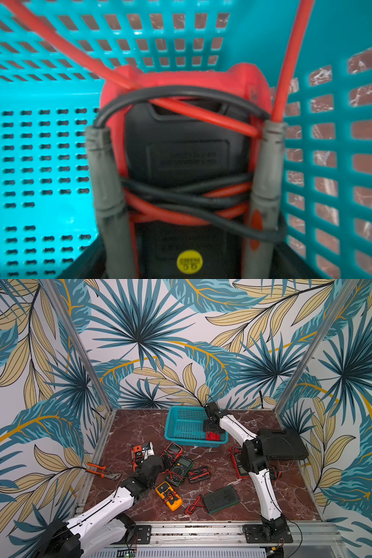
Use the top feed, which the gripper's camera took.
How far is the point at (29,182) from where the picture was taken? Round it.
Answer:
14 centimeters
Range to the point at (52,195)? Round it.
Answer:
13 centimeters
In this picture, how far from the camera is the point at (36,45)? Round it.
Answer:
9 centimeters
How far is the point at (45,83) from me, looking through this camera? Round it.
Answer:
12 centimeters
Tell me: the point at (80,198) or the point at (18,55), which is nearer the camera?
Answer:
The point at (18,55)
